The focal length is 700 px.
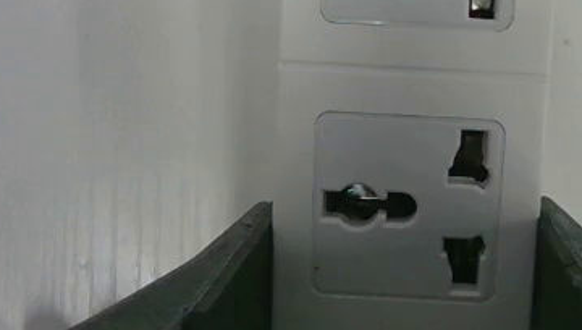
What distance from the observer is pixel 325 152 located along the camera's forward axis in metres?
0.124

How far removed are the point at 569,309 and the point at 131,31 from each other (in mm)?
138

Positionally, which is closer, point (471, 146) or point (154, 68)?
point (471, 146)

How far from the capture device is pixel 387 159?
0.123 meters

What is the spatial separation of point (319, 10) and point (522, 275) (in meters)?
0.059

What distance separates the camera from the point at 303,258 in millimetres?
128

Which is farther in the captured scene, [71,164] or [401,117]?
[71,164]

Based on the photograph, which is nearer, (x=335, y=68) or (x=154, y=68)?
(x=335, y=68)

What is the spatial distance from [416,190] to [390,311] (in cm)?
2.3

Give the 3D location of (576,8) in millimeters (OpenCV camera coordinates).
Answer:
(85, -47, 196)

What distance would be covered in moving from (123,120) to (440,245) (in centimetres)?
10.2

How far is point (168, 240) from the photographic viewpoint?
192 millimetres

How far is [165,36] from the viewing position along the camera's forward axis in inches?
7.64

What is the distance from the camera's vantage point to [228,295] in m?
0.104

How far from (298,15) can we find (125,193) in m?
0.090

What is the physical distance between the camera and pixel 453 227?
0.123 meters

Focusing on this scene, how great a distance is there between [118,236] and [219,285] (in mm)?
96

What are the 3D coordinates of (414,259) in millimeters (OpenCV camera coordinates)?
(22, 17, 125)

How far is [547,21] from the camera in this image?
11.4 centimetres

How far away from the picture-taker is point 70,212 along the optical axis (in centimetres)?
19.2

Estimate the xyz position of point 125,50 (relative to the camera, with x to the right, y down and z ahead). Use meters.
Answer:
(-0.043, -0.030, 0.194)
